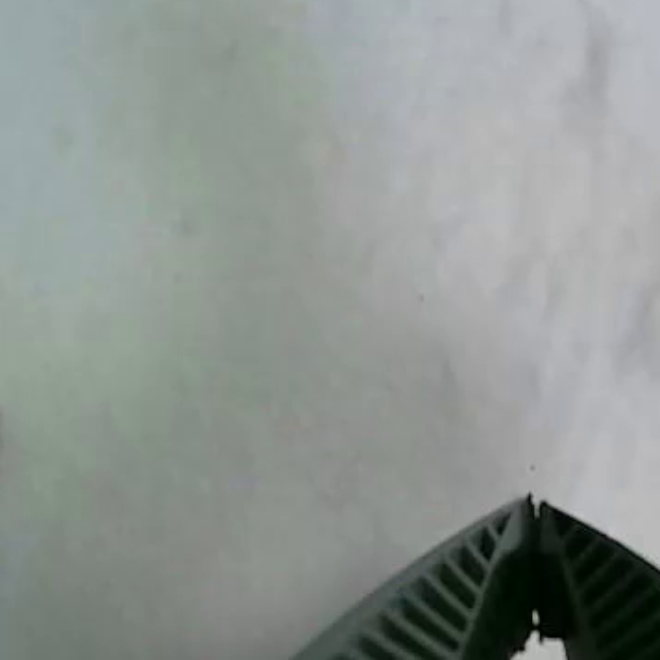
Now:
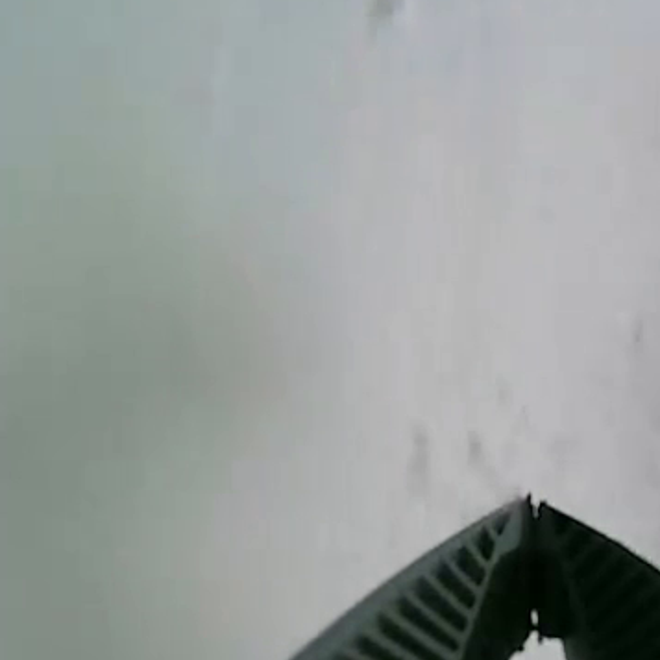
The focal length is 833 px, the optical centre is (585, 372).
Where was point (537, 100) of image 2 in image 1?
out of view
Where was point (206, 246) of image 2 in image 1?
out of view
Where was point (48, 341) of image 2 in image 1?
out of view
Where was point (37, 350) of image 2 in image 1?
out of view
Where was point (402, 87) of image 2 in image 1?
out of view
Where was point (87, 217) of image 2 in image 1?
out of view
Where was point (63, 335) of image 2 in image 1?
out of view
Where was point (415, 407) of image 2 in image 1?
out of view
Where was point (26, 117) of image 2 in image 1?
out of view
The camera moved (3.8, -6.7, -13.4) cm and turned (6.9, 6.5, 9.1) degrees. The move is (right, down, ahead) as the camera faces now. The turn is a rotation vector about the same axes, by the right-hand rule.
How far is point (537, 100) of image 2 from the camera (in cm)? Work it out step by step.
Same point in image 1: out of view, so can't triangulate
Depth ≈ 33.2 cm
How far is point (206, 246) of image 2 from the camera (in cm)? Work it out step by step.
Same point in image 1: out of view, so can't triangulate
Depth ≈ 33.0 cm
